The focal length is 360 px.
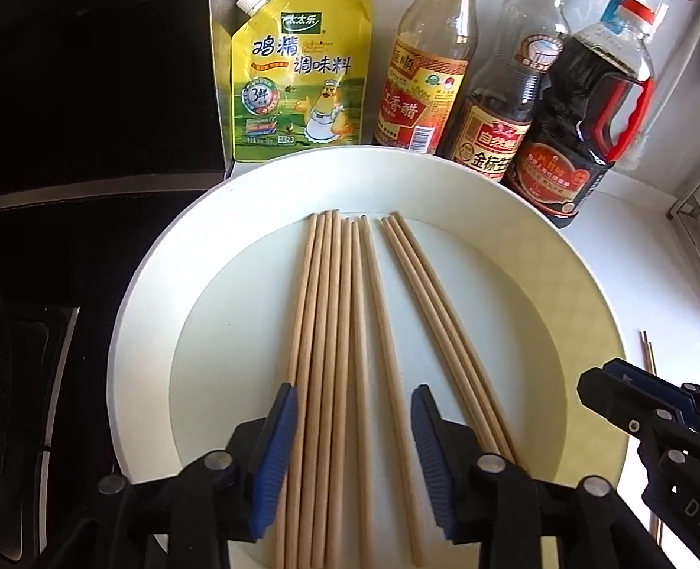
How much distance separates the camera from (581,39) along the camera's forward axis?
8.17 inches

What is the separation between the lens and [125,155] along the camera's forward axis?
0.28 m

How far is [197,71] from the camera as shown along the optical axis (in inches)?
8.81

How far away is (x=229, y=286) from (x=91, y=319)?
0.12 meters

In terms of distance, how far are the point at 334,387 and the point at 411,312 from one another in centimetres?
7.4

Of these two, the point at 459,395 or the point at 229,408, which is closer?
the point at 229,408

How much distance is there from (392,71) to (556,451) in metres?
0.31

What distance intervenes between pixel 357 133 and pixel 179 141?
16.7 cm

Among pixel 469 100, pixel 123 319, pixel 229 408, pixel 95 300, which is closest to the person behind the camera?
pixel 123 319

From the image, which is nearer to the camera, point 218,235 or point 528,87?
point 218,235

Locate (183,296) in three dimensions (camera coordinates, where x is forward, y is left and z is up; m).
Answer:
(0.206, 0.102, -0.007)

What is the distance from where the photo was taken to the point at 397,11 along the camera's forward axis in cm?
25.5

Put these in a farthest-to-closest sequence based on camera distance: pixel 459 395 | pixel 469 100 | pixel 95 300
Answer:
pixel 469 100, pixel 95 300, pixel 459 395

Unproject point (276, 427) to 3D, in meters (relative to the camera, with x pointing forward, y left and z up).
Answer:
(0.096, 0.021, -0.040)

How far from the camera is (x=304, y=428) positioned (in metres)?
0.18

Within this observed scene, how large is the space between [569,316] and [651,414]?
138mm

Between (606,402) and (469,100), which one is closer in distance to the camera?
(606,402)

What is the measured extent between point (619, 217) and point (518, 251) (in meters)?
0.29

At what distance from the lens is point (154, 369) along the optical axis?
0.572ft

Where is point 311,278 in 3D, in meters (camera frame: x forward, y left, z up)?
(0.235, 0.025, 0.004)

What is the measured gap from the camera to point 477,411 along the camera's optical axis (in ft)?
0.66

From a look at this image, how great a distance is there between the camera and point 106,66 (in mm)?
199

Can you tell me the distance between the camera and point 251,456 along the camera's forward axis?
80mm
